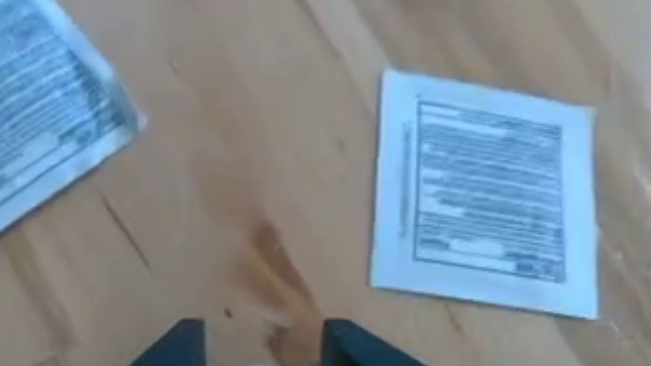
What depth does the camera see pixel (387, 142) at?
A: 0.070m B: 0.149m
B
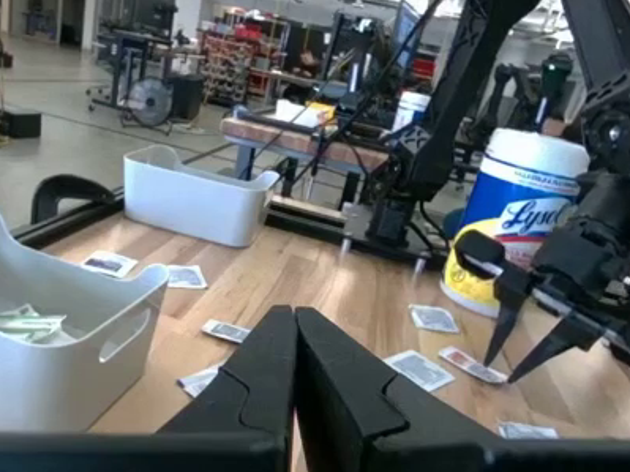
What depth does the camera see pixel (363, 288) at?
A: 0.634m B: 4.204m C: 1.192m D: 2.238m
A
